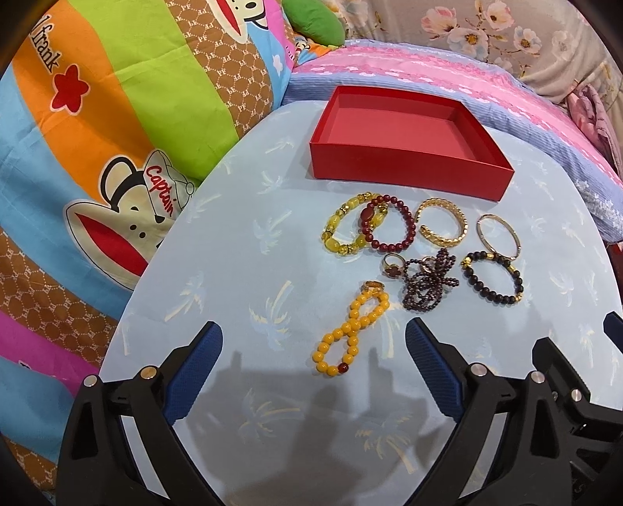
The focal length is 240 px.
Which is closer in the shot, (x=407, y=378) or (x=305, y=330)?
(x=407, y=378)

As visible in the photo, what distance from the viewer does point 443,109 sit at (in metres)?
0.34

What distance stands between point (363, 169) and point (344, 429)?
0.794 ft

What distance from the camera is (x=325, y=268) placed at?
20.3cm

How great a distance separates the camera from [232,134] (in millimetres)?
343

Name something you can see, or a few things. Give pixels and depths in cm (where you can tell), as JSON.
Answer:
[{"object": "table", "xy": [241, 249], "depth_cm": 22.2}, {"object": "dark red bead bracelet", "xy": [388, 228]}, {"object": "small gold ring", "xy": [373, 286]}]

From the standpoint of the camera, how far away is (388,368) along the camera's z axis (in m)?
0.15

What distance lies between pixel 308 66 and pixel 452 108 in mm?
410

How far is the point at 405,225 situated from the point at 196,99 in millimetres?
323

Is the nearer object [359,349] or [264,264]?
[359,349]

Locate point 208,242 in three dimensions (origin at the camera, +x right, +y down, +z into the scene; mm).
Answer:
(-107, -11, 232)

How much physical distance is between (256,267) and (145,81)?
28.4cm

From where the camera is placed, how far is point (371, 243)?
0.21 meters

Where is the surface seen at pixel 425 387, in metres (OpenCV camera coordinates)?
(0.081, 0.096, 0.137)

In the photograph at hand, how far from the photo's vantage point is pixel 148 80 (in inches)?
7.53

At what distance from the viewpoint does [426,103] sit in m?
0.34

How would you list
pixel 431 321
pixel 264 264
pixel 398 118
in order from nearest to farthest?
pixel 431 321 → pixel 264 264 → pixel 398 118

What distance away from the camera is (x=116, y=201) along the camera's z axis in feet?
0.73
